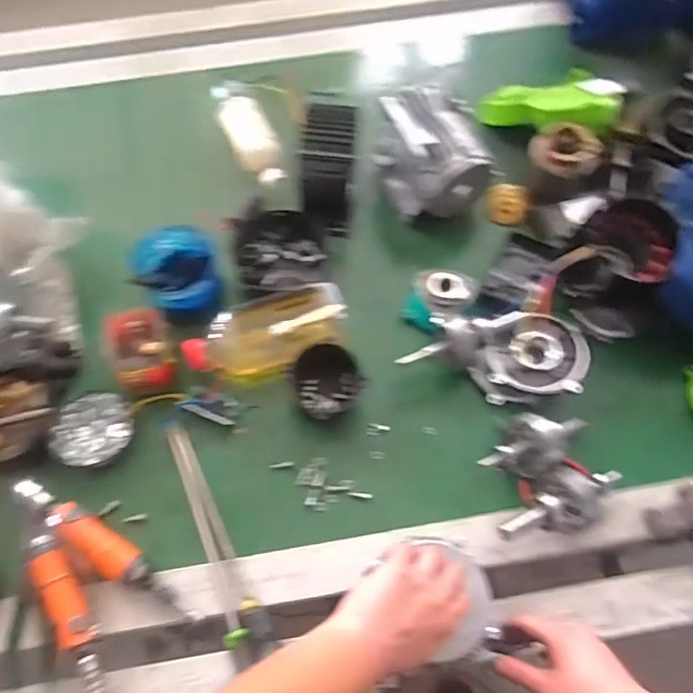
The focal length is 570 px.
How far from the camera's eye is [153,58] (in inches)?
48.57

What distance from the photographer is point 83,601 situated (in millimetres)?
629

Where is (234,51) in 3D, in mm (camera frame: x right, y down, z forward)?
(-238, -607, 1244)

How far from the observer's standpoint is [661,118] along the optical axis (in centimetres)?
94.0

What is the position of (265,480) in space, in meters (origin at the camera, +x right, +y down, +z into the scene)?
(-0.105, 0.176, 0.716)

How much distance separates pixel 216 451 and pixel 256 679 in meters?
0.385

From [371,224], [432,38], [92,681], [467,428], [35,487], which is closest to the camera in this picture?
[92,681]

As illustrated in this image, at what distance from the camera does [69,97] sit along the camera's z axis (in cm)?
90.0

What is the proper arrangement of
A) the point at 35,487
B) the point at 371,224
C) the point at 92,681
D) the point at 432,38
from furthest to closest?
the point at 432,38 → the point at 371,224 → the point at 35,487 → the point at 92,681

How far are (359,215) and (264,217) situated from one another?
0.188 meters

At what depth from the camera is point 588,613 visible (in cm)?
67.8

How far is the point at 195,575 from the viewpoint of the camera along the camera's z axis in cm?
67.2

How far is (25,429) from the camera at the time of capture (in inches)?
27.91

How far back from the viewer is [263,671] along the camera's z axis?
1.221ft

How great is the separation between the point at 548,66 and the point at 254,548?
1.047 meters

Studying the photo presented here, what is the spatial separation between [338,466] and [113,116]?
0.675 meters

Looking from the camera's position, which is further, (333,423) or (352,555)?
(333,423)

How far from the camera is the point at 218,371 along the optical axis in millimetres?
769

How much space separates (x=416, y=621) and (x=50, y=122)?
34.88 inches

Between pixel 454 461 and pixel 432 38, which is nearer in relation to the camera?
pixel 454 461

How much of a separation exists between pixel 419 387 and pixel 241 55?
34.16 inches

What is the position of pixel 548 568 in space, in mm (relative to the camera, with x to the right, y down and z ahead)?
(500, 558, 1378)

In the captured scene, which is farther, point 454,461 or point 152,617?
point 454,461
